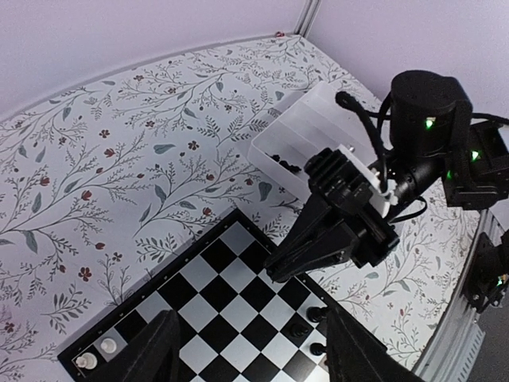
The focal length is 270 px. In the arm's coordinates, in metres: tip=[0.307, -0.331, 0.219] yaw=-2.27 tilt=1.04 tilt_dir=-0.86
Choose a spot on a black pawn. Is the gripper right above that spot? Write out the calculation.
Black pawn: pixel (316, 349)
Spot straight below the gripper: (204, 335)
Gap right in the picture ≈ 0.127 m
Gap up in the picture ≈ -0.019 m
Picture right, in the arm's axes = (cos(yaw), sin(yaw)) = (cos(-2.27), sin(-2.27)) = (-0.644, -0.765)
Picture up, in the arm's axes = (-sin(yaw), cos(yaw)) = (0.765, -0.644)
Move = gap right × picture right + gap up × picture up = 0.127 × (-0.644, -0.765) + (-0.019) × (0.765, -0.644) = (-0.096, -0.085) m
Goal = tip + move = (0.307, -0.331) + (-0.096, -0.085) = (0.211, -0.416) m
Distance to move = √((-0.096)² + (-0.085)²) = 0.128 m
Lined up (within 0.02 m)? 0.128 ≥ 0.02, so no
